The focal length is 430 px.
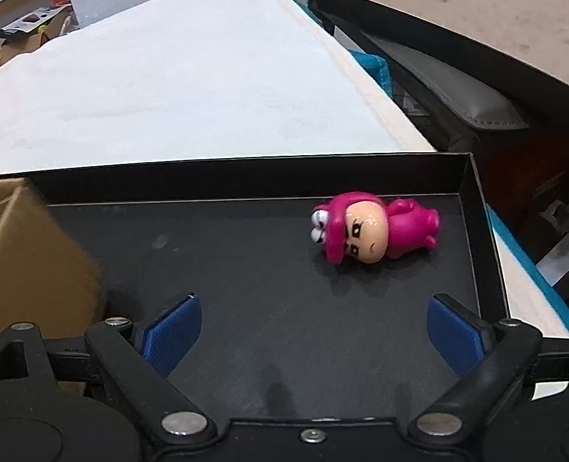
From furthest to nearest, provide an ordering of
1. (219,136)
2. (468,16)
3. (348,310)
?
(468,16) > (219,136) > (348,310)

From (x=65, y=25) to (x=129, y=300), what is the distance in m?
1.31

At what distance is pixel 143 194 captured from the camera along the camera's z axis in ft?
0.93

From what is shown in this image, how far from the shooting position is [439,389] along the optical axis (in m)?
0.19

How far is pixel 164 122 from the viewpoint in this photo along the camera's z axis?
0.34 m

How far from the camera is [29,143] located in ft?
1.20

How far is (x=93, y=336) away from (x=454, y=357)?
0.09 m

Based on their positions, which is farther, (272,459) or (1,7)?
(1,7)

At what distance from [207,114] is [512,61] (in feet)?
0.85

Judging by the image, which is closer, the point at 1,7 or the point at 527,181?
the point at 527,181

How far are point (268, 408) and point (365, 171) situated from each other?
142mm

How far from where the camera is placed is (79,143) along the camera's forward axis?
0.35 meters

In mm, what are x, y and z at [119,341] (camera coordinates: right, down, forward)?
(-34, 23, 84)

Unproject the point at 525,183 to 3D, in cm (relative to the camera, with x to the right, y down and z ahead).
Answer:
(31.0, -5.7, 49.7)

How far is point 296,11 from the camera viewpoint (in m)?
0.43

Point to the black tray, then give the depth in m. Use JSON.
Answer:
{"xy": [471, 185], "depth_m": 0.223}

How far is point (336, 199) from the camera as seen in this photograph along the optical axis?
0.22 metres

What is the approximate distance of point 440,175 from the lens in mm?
242
